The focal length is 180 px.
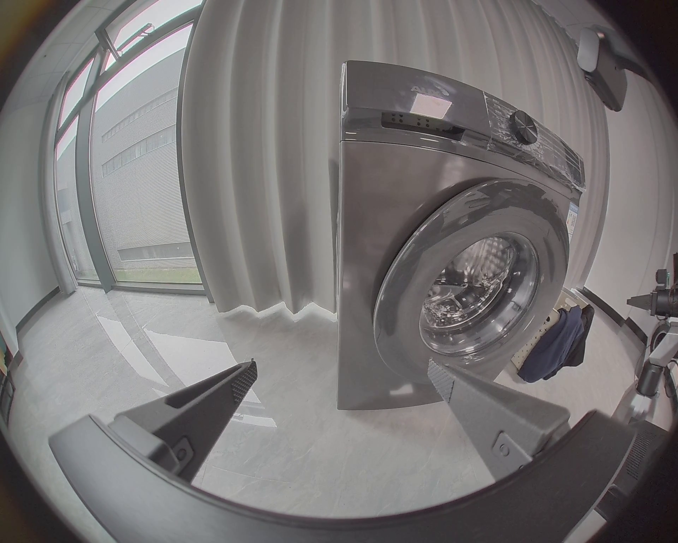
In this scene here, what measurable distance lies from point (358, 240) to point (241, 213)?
65.3 centimetres

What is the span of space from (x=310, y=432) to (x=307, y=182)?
2.928 ft

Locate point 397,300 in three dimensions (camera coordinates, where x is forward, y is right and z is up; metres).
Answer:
(0.271, 0.088, -0.044)

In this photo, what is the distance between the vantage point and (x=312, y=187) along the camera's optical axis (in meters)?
0.697

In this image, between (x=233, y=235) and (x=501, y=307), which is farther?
(x=233, y=235)

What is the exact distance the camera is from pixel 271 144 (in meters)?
0.595

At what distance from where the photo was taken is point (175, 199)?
0.776 meters

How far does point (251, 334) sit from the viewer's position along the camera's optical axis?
0.828m

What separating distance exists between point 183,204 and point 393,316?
1.073m

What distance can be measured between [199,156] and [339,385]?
990 millimetres

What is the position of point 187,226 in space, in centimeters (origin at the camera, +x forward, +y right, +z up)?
(78.9, -79.6, 23.6)

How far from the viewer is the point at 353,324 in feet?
1.101

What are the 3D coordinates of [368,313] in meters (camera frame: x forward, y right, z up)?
(0.324, 0.054, -0.075)

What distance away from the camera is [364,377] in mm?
418

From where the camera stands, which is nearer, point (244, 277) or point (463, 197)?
point (463, 197)

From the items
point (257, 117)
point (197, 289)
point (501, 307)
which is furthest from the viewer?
point (197, 289)

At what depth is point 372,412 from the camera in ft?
1.694

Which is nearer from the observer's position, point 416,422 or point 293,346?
point 416,422

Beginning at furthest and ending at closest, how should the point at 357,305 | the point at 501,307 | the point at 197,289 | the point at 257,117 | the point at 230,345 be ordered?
the point at 197,289 → the point at 230,345 → the point at 257,117 → the point at 501,307 → the point at 357,305

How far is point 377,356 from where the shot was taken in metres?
0.379

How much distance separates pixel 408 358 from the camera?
344 millimetres

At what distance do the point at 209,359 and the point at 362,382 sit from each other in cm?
68.5

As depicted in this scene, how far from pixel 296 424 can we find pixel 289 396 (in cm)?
10.5
